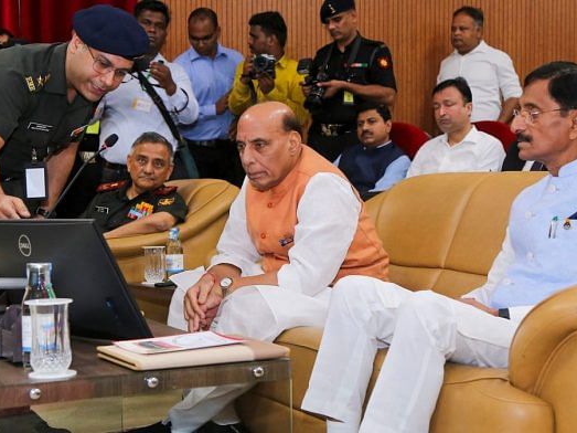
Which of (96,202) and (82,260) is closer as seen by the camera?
(82,260)

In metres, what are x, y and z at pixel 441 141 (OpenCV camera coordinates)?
(0.83, -0.40, 5.07)

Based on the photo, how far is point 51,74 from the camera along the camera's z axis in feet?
9.82

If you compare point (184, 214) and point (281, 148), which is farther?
point (184, 214)

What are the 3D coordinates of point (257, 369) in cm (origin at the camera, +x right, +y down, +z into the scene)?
(-6, 31, 193)

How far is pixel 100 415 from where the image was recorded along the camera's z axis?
6.18 ft

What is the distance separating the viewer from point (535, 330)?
6.58 feet

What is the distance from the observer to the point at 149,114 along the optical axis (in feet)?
16.4

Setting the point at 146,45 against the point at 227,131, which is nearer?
the point at 146,45

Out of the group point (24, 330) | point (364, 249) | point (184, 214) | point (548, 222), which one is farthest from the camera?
point (184, 214)

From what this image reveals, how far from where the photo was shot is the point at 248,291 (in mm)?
2843

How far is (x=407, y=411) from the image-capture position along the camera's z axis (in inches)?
81.8

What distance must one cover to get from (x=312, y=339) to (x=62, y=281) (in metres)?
0.85

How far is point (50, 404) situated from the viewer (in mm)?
1758

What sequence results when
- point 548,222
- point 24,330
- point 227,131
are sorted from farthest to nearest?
point 227,131 → point 548,222 → point 24,330

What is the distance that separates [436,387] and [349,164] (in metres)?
3.24

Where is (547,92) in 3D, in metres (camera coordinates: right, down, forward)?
(0.70, -0.34, 2.54)

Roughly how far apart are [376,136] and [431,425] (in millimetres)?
3179

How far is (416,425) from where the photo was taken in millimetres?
2074

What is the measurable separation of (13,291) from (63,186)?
1.30m

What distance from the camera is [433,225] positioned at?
335 cm

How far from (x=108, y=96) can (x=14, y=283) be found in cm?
299

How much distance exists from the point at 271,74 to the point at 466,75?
1565 millimetres
